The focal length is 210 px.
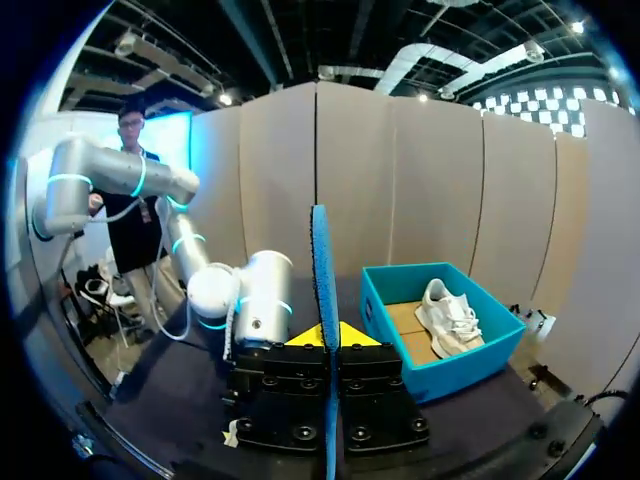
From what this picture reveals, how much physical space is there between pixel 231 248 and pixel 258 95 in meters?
4.799

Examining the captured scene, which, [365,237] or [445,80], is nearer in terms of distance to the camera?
[365,237]

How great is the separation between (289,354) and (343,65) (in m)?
5.206

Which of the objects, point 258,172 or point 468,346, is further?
point 258,172

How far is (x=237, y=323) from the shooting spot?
32.3 centimetres

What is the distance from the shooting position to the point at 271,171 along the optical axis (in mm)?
1565

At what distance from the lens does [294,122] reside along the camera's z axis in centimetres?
135.3

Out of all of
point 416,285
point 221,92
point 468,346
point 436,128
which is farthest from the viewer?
point 221,92

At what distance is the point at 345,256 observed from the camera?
1.725 meters

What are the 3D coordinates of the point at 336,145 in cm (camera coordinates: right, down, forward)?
(1.9, -73.2, 141.1)

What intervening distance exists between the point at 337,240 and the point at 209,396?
1.433 metres

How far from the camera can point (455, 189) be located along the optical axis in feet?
4.954

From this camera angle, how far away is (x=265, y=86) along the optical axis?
13.665ft

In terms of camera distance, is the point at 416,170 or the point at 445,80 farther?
the point at 445,80

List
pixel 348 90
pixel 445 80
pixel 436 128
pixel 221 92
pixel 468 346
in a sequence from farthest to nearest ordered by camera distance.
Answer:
pixel 221 92, pixel 445 80, pixel 436 128, pixel 348 90, pixel 468 346

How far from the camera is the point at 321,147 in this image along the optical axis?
1.385 m

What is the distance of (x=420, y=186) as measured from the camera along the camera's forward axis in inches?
62.67

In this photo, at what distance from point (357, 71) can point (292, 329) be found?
16.314 feet

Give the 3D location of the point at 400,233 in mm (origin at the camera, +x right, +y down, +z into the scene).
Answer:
(582, -109, 1775)

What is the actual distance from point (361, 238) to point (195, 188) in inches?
53.79

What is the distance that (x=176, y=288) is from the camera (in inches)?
40.05

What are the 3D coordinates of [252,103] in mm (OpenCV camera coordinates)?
(-707, -1238, 1423)

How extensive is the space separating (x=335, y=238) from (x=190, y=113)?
66.73 inches
